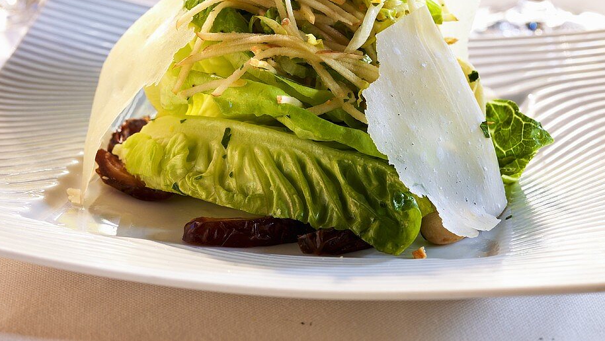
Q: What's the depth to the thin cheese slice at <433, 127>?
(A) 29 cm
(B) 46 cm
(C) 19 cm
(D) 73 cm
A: B
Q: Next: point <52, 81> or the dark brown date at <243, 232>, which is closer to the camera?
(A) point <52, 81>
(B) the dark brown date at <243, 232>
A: B
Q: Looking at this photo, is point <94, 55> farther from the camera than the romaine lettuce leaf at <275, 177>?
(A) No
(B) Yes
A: B
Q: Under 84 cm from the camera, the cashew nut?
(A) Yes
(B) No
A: A
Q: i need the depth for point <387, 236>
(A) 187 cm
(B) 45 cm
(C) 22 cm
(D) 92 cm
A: B
